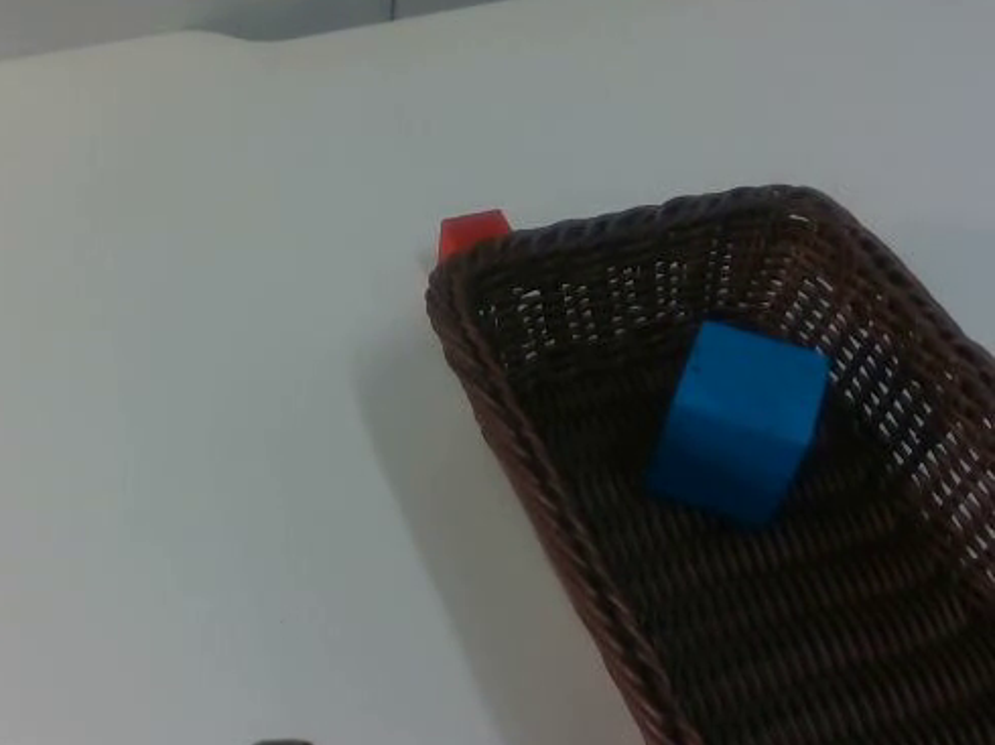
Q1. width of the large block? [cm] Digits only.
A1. 5.1

